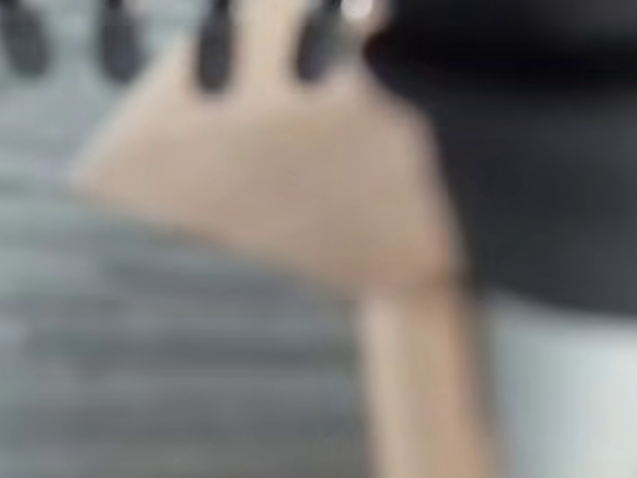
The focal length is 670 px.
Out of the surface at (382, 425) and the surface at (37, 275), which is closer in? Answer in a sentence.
In this photo, of the surface at (382, 425) and the surface at (37, 275), the one closer to the camera is the surface at (37, 275).
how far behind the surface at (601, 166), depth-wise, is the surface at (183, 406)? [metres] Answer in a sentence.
Relative to the camera, the surface at (183, 406) is deeper than the surface at (601, 166) by 0.476 m.
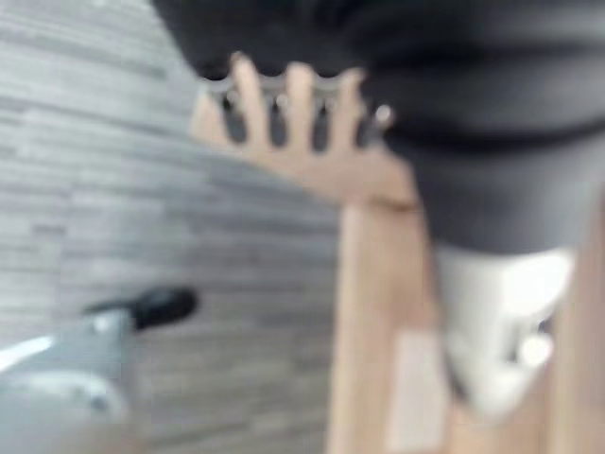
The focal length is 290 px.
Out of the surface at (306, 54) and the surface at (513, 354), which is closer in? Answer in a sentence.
In this photo, of the surface at (306, 54) and the surface at (513, 354), the one closer to the camera is the surface at (306, 54).
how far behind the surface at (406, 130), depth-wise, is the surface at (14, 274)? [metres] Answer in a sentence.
Relative to the camera, the surface at (14, 274) is deeper than the surface at (406, 130) by 0.343 m.
